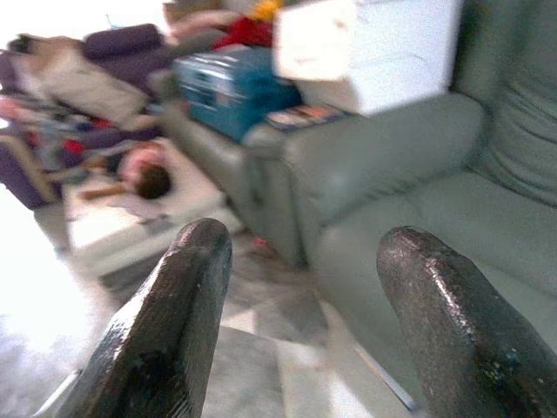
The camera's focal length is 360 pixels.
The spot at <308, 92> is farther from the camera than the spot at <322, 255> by 260 mm.
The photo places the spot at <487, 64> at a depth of 975 mm.
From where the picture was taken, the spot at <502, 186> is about 891 mm away.
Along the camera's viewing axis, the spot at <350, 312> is 804 mm out.
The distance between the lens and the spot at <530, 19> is 881 mm.
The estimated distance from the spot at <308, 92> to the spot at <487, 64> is 505 mm.
